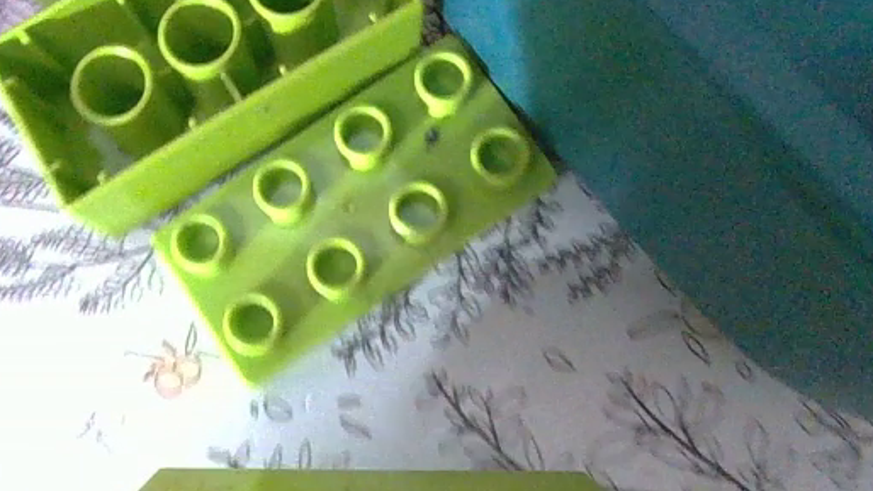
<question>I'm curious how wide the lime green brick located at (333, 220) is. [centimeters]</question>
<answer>3.1 centimeters wide.</answer>
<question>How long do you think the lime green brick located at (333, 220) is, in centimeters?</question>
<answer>I'd put the lime green brick located at (333, 220) at 6.1 centimeters.</answer>
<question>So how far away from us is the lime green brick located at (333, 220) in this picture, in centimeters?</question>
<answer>Roughly 11.0 centimeters from the viewpoint.</answer>
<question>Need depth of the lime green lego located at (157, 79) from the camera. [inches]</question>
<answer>4.1 inches, roughly.</answer>
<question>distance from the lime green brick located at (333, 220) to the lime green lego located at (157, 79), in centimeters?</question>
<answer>That's roughly 3.6 centimeters.</answer>
